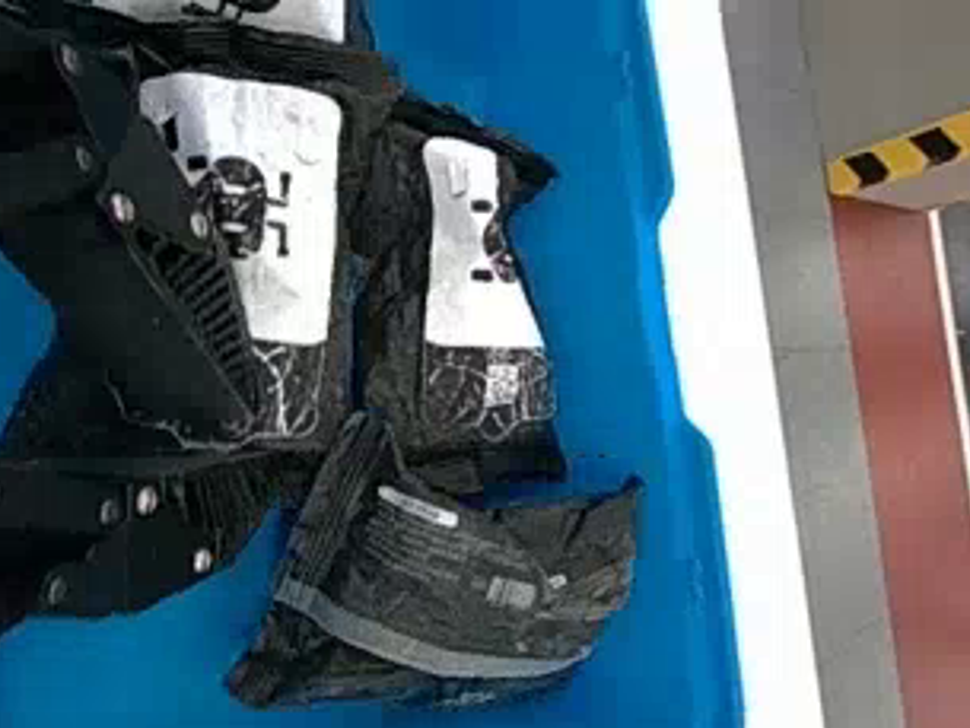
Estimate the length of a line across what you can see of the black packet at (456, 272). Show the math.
Physical span ≈ 13.3 cm
Endpoints: (451, 111), (464, 492)
Span in the image = √((464 − 451)² + (492 − 111)²) = 381 px
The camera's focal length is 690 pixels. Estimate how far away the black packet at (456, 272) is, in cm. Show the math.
Depth = focal length × physical span ÷ span in the image = 690 × 13.3 ÷ 381 = 24.1 cm
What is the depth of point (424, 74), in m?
0.276
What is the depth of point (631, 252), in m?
0.244
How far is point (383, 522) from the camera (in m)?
0.197
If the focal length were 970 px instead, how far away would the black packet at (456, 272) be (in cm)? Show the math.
Depth = focal length × physical span ÷ span in the image = 970 × 13.3 ÷ 381 = 33.9 cm
